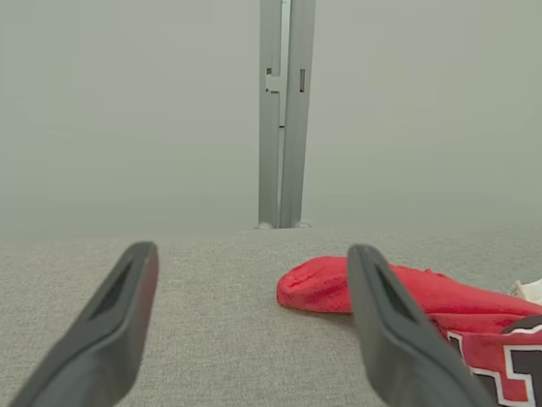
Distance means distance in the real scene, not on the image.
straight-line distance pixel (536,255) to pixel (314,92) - 42.2 centimetres
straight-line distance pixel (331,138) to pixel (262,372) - 56.3 centimetres
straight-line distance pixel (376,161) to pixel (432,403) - 78.3 centimetres
